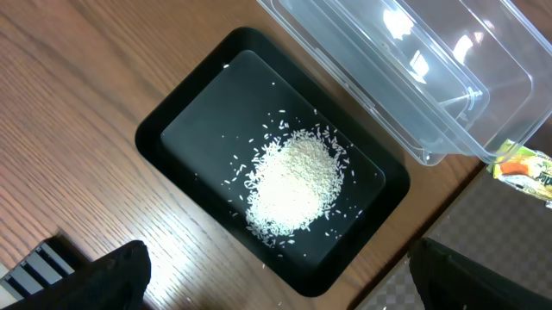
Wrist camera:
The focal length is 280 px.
**Question:** Not the pixel distance, the real one: how far is the black tray near [198, 129] from the spot at pixel [176, 251]?
[1] 11.5 inches [2] 8.2 inches [3] 5.8 inches
**Answer:** 3

**Question:** Not the pixel distance, the real one: how far is the spot at pixel [497, 246] from the spot at pixel [65, 135]?
[1] 42.5 inches [2] 22.2 inches [3] 81.3 inches
**Answer:** 2

**Question:** Not the pixel distance, the real one: how far is the spot at pixel [457, 231] from the spot at pixel [477, 191]?
[1] 0.3 inches [2] 0.5 inches [3] 1.1 inches [4] 2.4 inches
**Answer:** 4

